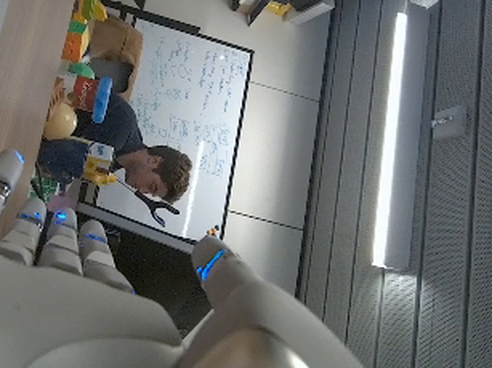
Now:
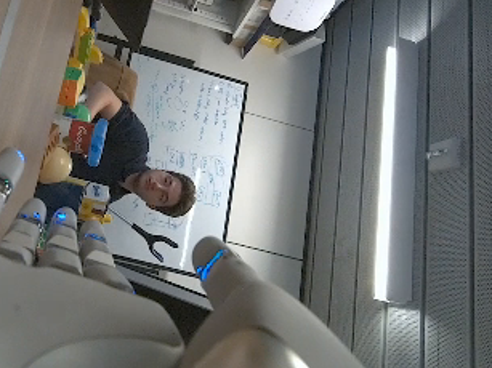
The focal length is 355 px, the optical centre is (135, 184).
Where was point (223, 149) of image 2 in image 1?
[227, 118]
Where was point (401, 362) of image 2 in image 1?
[395, 327]
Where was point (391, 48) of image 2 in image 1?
[402, 14]
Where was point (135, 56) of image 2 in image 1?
[139, 22]
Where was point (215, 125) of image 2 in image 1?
[220, 94]
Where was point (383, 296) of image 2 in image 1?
[381, 262]
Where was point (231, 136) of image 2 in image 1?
[235, 106]
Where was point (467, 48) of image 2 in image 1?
[479, 13]
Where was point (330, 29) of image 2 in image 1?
out of view
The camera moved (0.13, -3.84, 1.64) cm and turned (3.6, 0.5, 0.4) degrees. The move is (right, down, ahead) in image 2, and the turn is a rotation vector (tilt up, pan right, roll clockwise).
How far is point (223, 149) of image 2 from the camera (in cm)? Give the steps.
In image 1: (227, 118)
Lens distortion: small, but non-square pixels can throw off triangulation
Estimated depth ≈ 208.1 cm
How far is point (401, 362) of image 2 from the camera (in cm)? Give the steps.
In image 1: (395, 327)
Lens distortion: small, but non-square pixels can throw off triangulation
Estimated depth ≈ 146.3 cm
